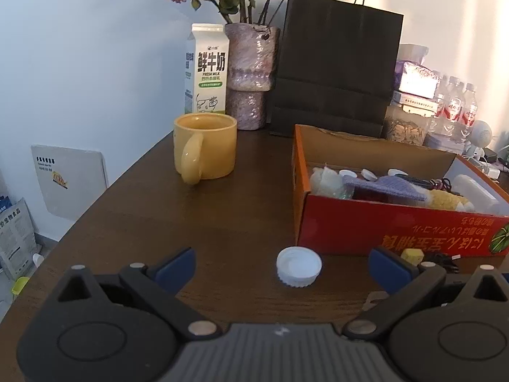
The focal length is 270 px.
Is the yellow mug located at <206, 146> less likely than the white cap located at <299, 266> to fit entirely within the robot hand?

Yes.

Would the yellow mug located at <206, 146> have to shift right in the image to move horizontally toward the white cap located at <299, 266>?

Yes.

If the yellow mug located at <206, 146> is ranked as less distant from the camera than the white cap located at <299, 266>, is that ranking correct or wrong?

Wrong.

To put a marker next to the white cap located at <299, 266> on the side farthest from the yellow mug located at <206, 146>, should it go on the right or left of the white cap located at <299, 266> in the photo?

Right.

